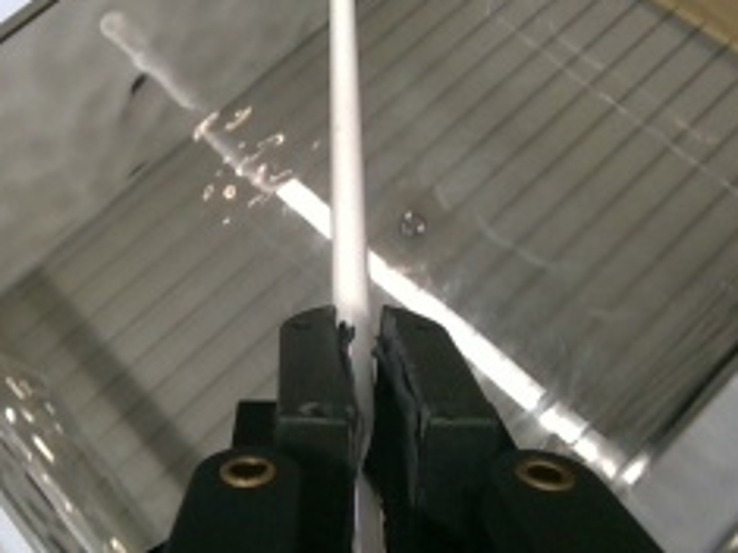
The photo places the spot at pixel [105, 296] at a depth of eight inches.
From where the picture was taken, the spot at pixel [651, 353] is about eight inches away.
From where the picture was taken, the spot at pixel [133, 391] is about eight inches away.
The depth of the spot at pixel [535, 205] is eight inches.
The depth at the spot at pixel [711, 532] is seven inches.
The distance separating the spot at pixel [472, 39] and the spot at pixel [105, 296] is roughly six inches.
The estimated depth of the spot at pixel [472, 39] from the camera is nine inches.
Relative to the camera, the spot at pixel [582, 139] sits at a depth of nine inches.
